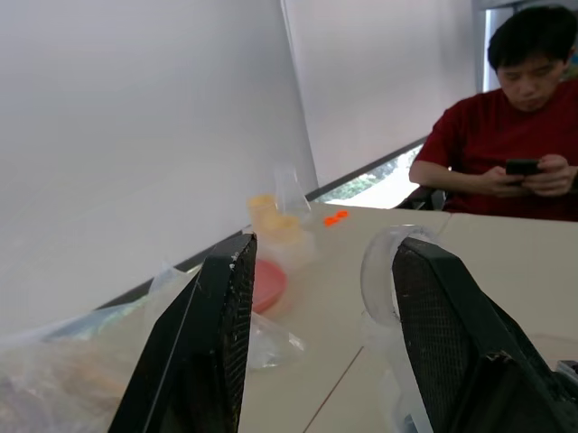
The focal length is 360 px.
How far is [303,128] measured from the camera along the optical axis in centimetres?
105.3

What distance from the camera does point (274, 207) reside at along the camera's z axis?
0.624 meters

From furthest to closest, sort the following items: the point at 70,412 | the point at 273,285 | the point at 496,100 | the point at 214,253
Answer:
the point at 496,100, the point at 273,285, the point at 70,412, the point at 214,253

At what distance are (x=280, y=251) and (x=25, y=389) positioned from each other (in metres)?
0.348

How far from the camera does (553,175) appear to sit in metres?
0.839

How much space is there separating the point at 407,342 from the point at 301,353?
1.167ft

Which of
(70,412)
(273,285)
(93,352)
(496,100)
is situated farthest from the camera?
(496,100)

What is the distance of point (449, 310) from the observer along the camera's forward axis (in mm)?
67

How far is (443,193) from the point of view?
1.151m

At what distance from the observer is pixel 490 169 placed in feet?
3.467

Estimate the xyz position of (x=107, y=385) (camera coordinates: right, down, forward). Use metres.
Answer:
(-0.187, 0.174, 0.365)

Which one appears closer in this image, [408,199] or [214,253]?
[214,253]

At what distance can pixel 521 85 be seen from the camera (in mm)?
948

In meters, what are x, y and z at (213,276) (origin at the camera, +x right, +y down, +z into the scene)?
(-0.015, 0.012, 0.073)

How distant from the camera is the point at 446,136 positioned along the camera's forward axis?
1.132 meters

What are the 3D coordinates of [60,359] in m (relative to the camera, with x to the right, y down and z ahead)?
(-0.248, 0.154, 0.382)

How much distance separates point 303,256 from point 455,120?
833 mm

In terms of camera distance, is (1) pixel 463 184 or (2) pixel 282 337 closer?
(2) pixel 282 337

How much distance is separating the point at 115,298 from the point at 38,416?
1.252 ft

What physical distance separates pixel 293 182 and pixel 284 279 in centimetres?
27.2

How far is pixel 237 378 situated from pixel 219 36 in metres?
0.873

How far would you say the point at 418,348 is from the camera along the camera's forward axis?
84 millimetres

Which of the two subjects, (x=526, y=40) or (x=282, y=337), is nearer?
(x=282, y=337)
